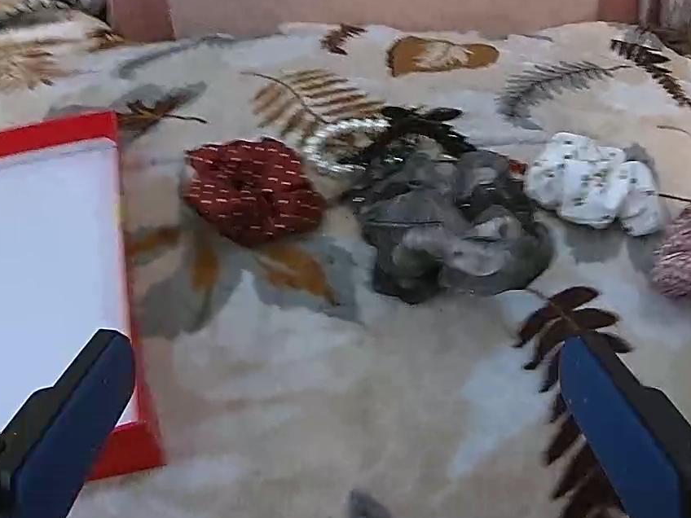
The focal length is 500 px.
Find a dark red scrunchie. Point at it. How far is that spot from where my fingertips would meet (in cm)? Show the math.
Where the fingertips would meet: at (349, 319), depth ≈ 13.1 cm
Dark red scrunchie: at (251, 189), depth ≈ 26.3 cm
Forward = object depth − fingertip depth = 26.3 − 13.1 = 13.2 cm
Right of the fingertips ≈ -5.2 cm
Down from the fingertips ≈ -3.5 cm
Distance = √(forward² + right² + down²) = √(13.2² + (-5.2)² + (-3.5)²) = 14.6 cm
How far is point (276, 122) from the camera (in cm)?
38.1
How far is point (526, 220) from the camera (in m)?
0.207
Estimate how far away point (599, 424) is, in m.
0.084
